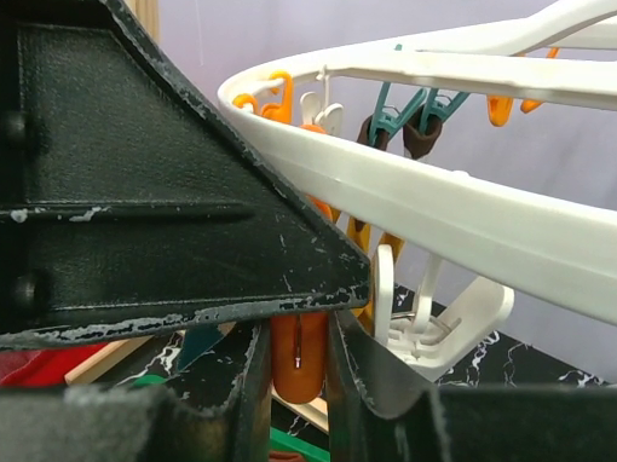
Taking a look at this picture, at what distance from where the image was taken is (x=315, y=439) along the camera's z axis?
1.657ft

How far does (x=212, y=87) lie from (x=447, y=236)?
70.4cm

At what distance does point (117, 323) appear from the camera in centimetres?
9.3

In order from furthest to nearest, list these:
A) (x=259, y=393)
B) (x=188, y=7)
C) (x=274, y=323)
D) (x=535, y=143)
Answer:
(x=188, y=7)
(x=535, y=143)
(x=274, y=323)
(x=259, y=393)

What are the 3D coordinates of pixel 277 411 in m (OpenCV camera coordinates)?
(-0.035, 0.204, 0.528)

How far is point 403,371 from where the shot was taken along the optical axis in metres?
0.084

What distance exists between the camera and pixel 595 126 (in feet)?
1.668

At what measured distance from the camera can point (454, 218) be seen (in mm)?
89

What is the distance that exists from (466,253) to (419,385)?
27mm

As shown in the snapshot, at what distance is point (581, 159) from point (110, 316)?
0.564 meters

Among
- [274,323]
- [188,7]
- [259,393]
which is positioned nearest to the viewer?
[259,393]

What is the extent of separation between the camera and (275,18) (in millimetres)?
630

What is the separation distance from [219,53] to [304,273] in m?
0.662

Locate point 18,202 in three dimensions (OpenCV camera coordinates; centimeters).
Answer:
(-5.5, -0.5, 8.9)

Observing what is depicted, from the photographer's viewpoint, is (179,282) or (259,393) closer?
(259,393)

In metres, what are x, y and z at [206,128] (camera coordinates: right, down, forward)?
(-0.022, -0.022, 0.101)

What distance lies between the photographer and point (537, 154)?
0.551m

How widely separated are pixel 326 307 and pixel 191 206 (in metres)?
0.039

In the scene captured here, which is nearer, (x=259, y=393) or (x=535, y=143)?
(x=259, y=393)

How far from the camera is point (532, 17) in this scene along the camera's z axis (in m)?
0.274

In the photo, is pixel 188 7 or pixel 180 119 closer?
pixel 180 119

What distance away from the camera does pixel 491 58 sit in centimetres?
21.6

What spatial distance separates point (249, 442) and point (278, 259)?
49mm
